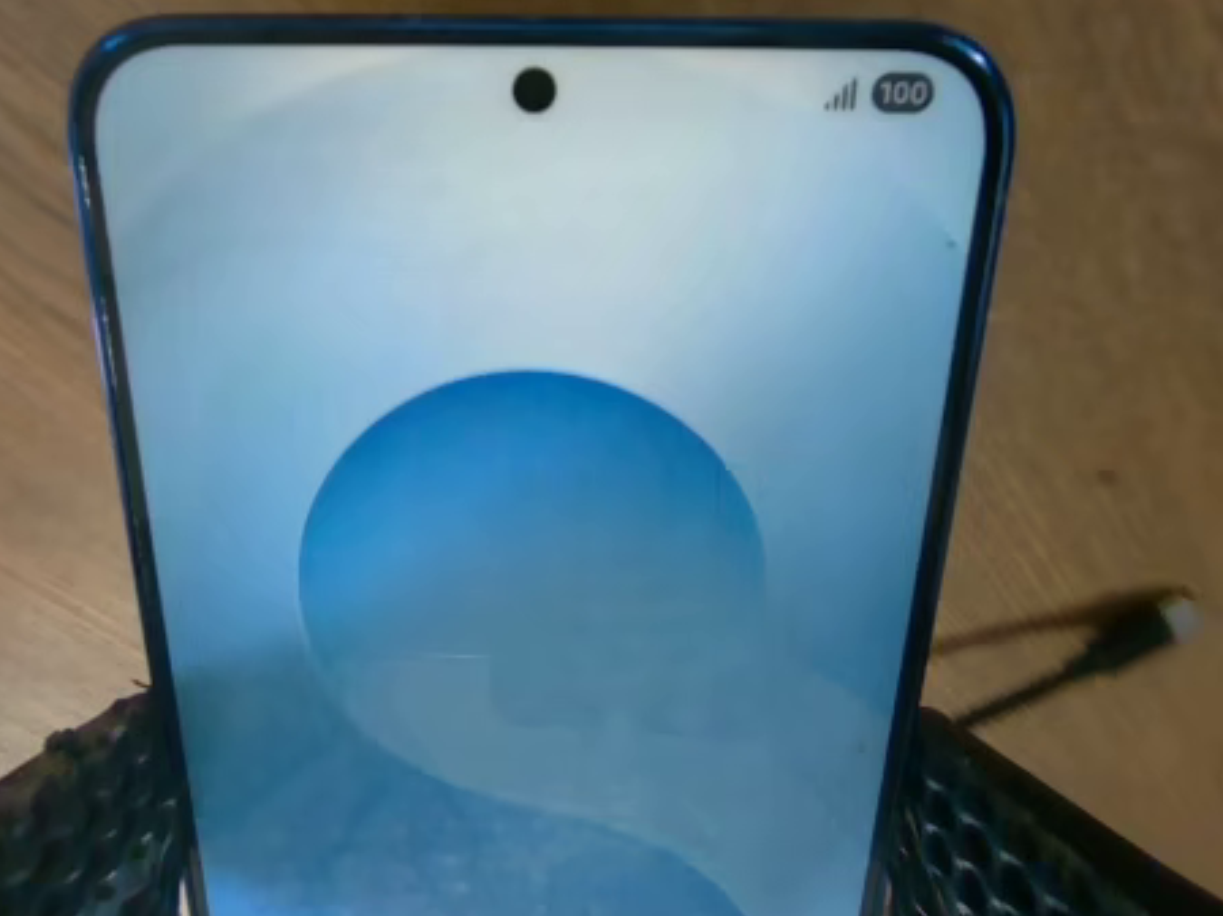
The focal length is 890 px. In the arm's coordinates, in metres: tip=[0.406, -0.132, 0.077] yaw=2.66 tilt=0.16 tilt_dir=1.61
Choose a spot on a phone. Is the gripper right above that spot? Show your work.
Phone: at (542, 273)
Where the gripper would land: (544, 751)
Gap right in the picture ≈ 0.000 m
Gap up in the picture ≈ 0.053 m
Picture right, in the arm's axes = (cos(yaw), sin(yaw)) = (cos(2.66), sin(2.66)) = (-0.886, 0.463)
Picture up, in the arm's axes = (-sin(yaw), cos(yaw)) = (-0.463, -0.886)
Move = gap right × picture right + gap up × picture up = 0.000 × (-0.886, 0.463) + 0.053 × (-0.463, -0.886) = (-0.025, -0.047) m
Target = tip + move = (0.406, -0.132) + (-0.025, -0.047) = (0.381, -0.179) m
Distance to move = √((-0.025)² + (-0.047)²) = 0.053 m
Lined up (within 0.02 m)? 0.053 ≥ 0.02, so no
